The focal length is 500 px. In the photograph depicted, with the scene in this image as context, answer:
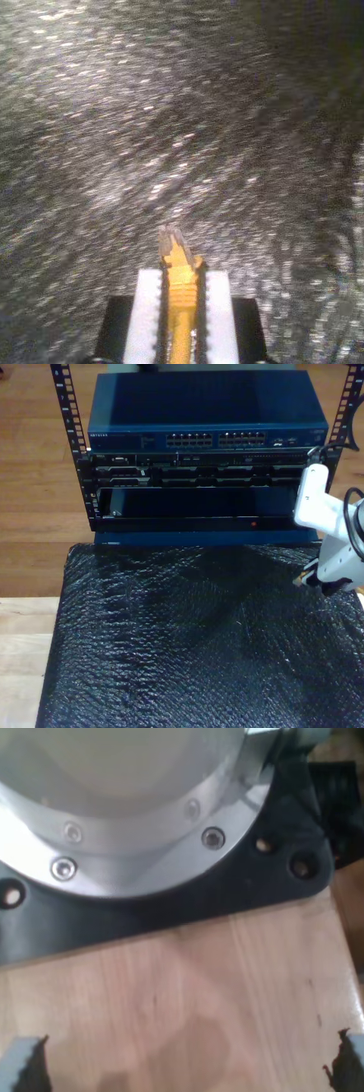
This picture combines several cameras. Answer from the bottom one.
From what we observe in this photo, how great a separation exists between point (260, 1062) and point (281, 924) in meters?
0.053

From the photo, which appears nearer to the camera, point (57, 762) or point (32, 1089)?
point (57, 762)

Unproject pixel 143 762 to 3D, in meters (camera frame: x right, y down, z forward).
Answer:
(-0.007, -0.026, 0.089)

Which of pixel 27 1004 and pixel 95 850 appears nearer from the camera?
pixel 95 850

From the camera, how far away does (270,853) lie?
0.187 meters

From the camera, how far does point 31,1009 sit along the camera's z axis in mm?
186

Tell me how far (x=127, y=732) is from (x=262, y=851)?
0.349 feet

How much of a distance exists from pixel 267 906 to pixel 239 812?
0.051 m

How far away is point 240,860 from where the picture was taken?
0.587ft

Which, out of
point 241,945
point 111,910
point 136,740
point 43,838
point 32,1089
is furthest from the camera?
point 241,945

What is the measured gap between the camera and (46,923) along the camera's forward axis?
18.7 cm

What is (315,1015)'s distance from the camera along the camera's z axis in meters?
0.190

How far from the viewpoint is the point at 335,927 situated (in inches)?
7.69

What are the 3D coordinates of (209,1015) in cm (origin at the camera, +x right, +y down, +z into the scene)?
(1.0, 4.0, 18.8)

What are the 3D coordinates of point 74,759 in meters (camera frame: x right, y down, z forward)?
(-0.018, -0.025, 0.086)

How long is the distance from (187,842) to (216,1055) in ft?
0.278

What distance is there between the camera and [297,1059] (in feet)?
0.614

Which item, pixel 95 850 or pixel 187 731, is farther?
pixel 95 850

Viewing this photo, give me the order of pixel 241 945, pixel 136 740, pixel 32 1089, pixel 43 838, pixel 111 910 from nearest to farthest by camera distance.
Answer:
pixel 136 740, pixel 32 1089, pixel 43 838, pixel 111 910, pixel 241 945

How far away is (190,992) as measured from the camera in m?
0.190

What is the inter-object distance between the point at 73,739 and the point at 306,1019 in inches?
5.68

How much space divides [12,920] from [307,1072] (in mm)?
123

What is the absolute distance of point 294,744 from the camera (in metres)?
0.147
